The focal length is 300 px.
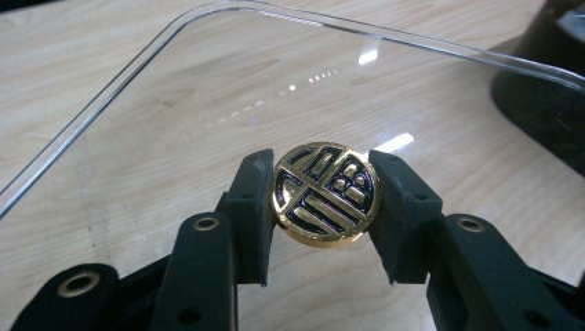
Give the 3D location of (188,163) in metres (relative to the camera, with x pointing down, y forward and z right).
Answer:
(-0.002, 0.189, -0.066)

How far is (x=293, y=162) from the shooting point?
0.099 m

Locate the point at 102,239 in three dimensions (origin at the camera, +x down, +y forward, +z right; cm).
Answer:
(4.0, 16.1, -10.3)

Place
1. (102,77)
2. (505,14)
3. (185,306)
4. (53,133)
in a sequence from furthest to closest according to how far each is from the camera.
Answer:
(505,14)
(102,77)
(53,133)
(185,306)

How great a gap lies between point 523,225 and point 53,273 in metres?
0.251

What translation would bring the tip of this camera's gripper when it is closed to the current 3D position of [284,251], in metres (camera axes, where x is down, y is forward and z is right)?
(0.037, 0.043, -0.014)

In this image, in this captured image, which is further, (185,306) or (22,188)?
(22,188)

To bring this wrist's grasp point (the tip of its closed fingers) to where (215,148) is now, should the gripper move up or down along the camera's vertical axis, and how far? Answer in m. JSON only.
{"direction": "up", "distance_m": 0.019}

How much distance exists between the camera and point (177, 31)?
273mm

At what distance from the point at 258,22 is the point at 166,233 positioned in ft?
0.690

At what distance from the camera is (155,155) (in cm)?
19.3

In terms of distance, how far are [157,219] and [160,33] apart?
188 millimetres

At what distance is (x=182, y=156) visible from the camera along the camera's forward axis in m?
0.192

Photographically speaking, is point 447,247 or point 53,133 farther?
point 53,133

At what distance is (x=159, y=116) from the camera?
0.695 feet

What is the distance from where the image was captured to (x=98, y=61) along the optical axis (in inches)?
9.76

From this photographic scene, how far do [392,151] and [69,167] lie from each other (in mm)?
206

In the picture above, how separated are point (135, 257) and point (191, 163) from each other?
62 mm

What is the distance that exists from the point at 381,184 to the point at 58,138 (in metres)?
0.217

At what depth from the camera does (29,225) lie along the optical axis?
165 mm

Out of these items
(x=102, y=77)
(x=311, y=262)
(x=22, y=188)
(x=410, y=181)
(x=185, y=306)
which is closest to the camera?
(x=185, y=306)

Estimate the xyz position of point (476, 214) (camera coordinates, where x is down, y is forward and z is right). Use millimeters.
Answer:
(27, 168, 104)

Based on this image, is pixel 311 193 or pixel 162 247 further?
pixel 162 247

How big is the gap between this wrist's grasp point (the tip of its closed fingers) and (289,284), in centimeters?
6.2

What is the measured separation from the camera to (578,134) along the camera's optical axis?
17.4 cm

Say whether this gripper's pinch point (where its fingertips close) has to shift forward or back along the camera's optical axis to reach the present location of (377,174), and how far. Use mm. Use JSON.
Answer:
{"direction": "back", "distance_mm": 20}

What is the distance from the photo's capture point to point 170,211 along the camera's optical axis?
17.0 centimetres
